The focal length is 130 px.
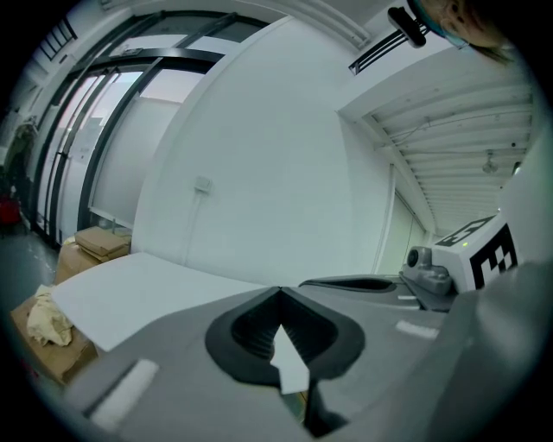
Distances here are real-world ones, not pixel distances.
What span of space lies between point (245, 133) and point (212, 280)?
0.912 meters

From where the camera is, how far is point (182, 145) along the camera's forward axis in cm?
61.2

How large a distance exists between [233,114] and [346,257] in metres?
1.478

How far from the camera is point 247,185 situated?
0.775 metres

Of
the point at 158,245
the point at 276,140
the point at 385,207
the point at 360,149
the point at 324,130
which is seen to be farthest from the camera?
the point at 385,207

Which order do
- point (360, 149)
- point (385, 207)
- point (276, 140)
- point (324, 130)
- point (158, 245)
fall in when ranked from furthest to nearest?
1. point (385, 207)
2. point (360, 149)
3. point (324, 130)
4. point (276, 140)
5. point (158, 245)

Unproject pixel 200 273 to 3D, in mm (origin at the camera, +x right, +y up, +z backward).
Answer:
(-445, -286, -649)

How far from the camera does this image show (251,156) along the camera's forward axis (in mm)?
763

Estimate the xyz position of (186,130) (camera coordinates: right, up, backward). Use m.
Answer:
(-0.568, 0.570, -0.604)

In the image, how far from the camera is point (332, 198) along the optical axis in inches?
39.85

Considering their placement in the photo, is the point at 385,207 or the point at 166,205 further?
the point at 385,207

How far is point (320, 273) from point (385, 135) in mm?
1756

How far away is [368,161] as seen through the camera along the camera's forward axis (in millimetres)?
1179

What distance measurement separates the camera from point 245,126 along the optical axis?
2.381ft

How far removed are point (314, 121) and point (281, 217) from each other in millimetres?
856

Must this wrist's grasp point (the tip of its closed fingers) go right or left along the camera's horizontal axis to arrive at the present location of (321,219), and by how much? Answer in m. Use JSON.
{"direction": "right", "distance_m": 0.331}

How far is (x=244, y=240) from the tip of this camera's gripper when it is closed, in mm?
723

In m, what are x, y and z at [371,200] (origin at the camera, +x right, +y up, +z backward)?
(1.016, 0.244, -1.235)

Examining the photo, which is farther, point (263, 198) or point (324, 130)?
point (324, 130)

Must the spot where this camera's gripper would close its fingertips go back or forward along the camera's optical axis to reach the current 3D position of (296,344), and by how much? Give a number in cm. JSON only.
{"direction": "back", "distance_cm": 3.3}

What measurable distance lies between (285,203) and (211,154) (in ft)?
1.855

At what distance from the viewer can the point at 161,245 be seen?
2.024 feet

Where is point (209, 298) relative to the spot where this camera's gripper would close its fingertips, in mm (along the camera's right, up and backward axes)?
(-307, -274, -372)

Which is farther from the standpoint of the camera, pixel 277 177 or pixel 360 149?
pixel 360 149

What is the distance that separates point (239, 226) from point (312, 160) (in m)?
0.716

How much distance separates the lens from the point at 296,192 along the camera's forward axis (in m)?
0.894

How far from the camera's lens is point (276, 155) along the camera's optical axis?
818 mm
